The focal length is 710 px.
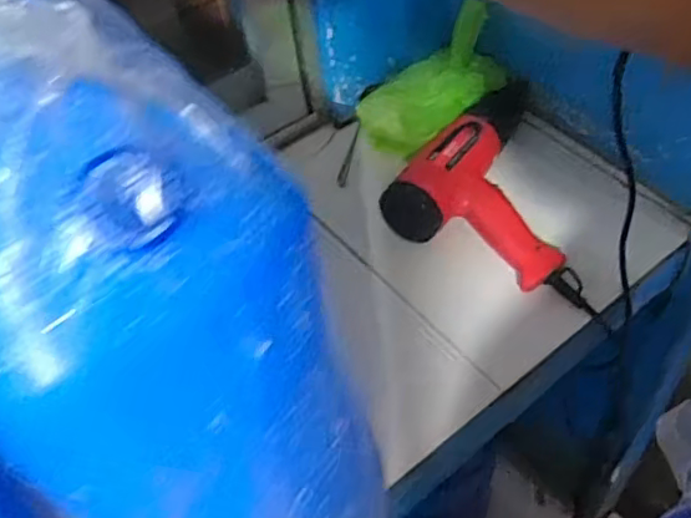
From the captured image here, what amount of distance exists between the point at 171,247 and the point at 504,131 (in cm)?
62.2

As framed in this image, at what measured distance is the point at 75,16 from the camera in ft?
1.052

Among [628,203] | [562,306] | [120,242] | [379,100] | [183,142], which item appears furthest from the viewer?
[379,100]

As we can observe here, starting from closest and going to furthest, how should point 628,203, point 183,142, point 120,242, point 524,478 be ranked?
point 120,242 → point 183,142 → point 628,203 → point 524,478

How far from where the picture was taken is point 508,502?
140.8 centimetres

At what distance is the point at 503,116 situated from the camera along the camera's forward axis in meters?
0.831

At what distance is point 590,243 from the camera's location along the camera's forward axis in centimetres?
73.5

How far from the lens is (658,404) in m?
1.036

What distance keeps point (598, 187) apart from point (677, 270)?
5.05 inches

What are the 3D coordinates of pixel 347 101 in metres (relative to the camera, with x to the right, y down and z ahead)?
(0.004, -0.196, 0.881)

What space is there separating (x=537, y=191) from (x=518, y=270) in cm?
11.8

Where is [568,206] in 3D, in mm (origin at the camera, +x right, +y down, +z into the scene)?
(248, -59, 769)

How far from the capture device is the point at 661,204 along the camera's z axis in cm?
75.4

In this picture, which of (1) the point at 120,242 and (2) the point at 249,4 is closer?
(1) the point at 120,242

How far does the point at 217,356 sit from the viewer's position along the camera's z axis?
31.6cm

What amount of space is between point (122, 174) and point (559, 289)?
0.531m

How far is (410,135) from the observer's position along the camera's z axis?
796 millimetres

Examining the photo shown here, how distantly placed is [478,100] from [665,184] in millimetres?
232

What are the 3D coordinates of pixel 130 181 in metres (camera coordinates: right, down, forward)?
(-0.076, -0.028, 0.257)

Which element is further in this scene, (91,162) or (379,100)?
(379,100)

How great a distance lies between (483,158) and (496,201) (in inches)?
2.06

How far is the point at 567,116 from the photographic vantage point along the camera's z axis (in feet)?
2.741
